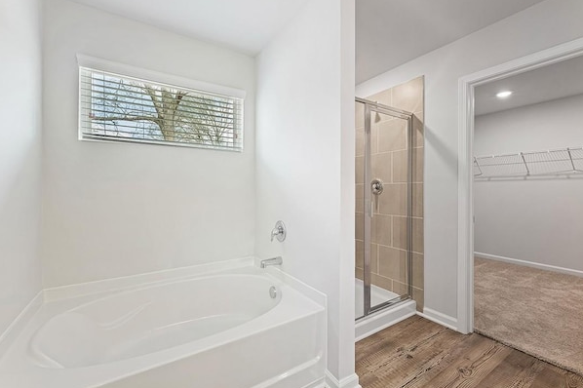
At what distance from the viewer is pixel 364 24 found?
202 centimetres

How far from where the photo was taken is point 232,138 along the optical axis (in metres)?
2.42

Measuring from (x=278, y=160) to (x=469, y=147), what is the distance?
155 centimetres

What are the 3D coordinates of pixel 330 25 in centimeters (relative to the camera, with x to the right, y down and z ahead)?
(23, -99, 154)

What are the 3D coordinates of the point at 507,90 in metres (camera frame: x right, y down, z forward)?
(2.74, -1.32, 3.31)

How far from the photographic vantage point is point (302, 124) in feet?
5.94

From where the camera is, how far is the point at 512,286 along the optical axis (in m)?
3.14

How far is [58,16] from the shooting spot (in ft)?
5.59

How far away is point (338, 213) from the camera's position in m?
1.49

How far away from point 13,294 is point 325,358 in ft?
5.48

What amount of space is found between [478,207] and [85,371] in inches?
210

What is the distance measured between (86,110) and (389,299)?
2.89m

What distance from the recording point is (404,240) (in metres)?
2.55

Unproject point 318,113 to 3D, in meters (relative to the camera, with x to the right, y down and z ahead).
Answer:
(0.17, -0.51, 1.65)

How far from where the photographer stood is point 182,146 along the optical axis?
84.3 inches

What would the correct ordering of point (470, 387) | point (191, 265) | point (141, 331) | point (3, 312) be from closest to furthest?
point (3, 312)
point (470, 387)
point (141, 331)
point (191, 265)

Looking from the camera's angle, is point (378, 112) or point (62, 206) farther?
point (378, 112)

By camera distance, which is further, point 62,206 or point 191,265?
point 191,265

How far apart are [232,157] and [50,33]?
142 centimetres

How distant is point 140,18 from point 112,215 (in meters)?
1.47

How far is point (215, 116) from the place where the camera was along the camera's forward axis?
2.32m

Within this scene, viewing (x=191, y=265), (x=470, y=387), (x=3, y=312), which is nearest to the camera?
(x=3, y=312)
